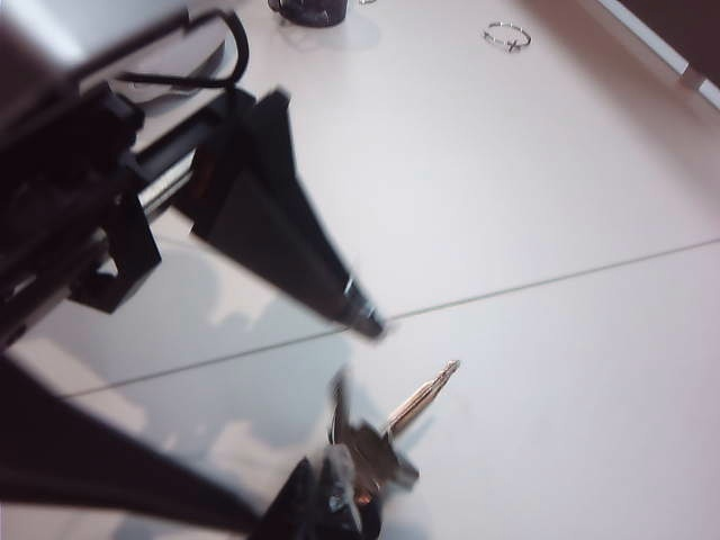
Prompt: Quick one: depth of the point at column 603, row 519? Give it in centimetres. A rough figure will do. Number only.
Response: 29

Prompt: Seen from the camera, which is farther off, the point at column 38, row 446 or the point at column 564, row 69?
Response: point at column 564, row 69

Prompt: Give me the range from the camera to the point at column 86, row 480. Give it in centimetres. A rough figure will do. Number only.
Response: 10

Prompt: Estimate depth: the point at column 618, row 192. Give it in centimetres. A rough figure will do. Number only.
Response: 46

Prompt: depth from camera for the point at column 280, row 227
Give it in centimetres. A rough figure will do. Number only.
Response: 16

